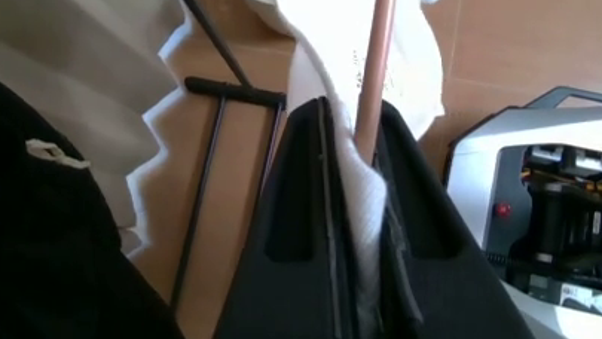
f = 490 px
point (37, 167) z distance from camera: 16.2 inches.
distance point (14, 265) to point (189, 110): 41.5 inches.
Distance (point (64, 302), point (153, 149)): 40.2 inches.
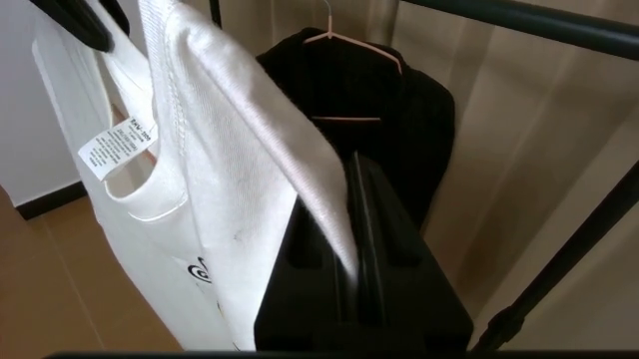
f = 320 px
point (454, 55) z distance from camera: 22.8 inches.
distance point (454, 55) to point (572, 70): 7.2 inches.
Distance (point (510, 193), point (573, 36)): 16.7 inches.
